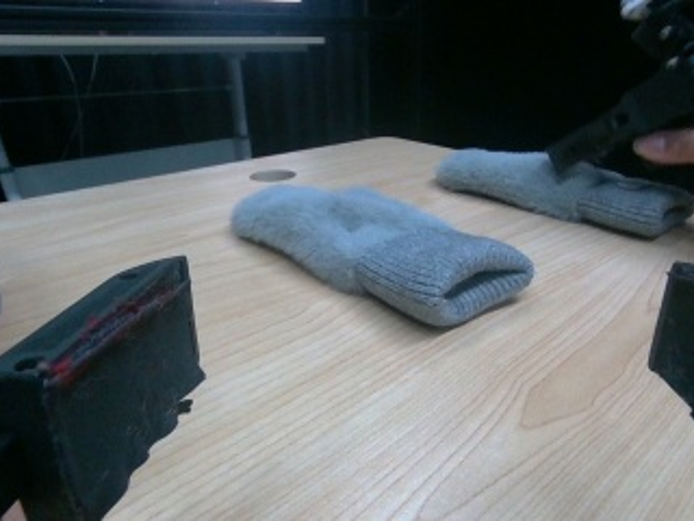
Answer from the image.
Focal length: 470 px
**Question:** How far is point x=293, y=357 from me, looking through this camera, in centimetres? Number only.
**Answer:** 22.3

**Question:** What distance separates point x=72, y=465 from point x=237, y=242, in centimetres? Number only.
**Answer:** 30.0

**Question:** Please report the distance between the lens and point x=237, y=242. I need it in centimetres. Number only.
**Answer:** 35.5

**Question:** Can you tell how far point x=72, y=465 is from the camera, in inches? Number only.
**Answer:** 2.4

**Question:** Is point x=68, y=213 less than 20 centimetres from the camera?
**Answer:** no

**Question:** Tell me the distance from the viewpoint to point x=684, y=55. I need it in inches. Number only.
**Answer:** 11.1

